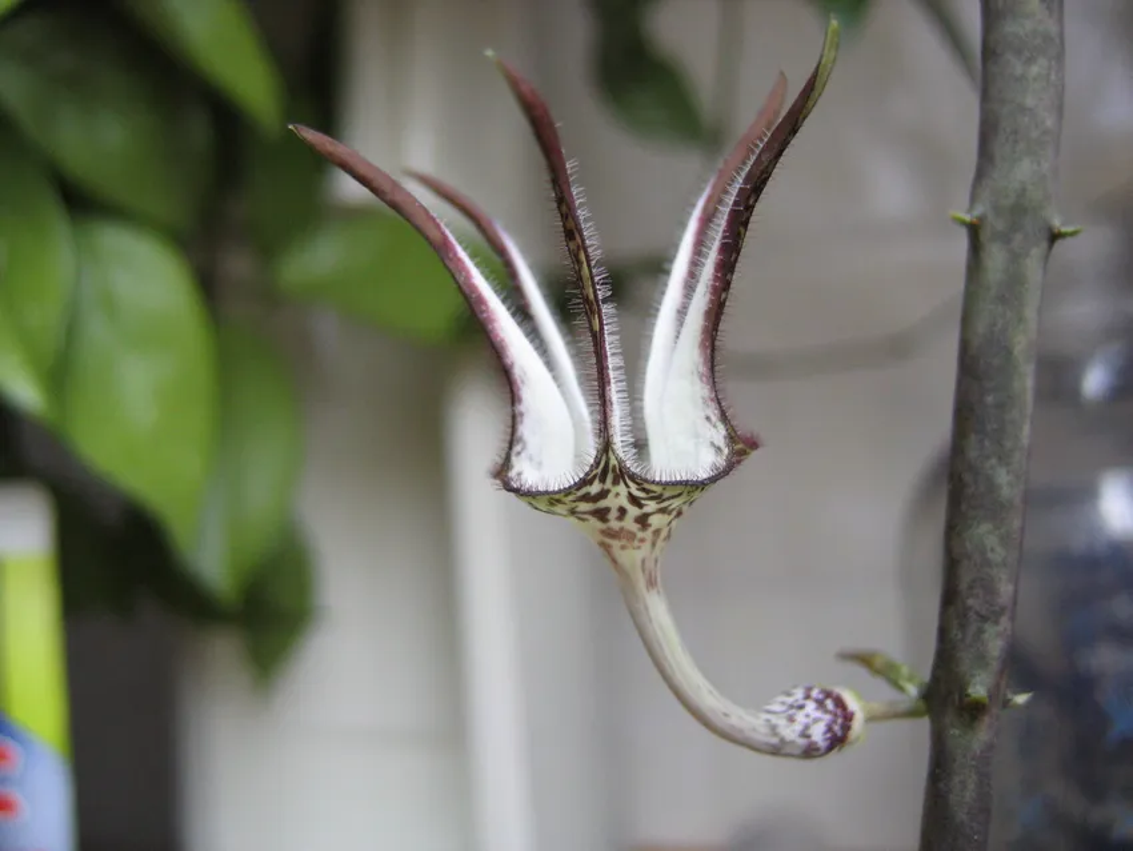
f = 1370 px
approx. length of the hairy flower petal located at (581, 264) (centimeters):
2.8
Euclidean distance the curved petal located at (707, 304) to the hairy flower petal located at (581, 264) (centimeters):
0.9
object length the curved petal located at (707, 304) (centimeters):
3.3
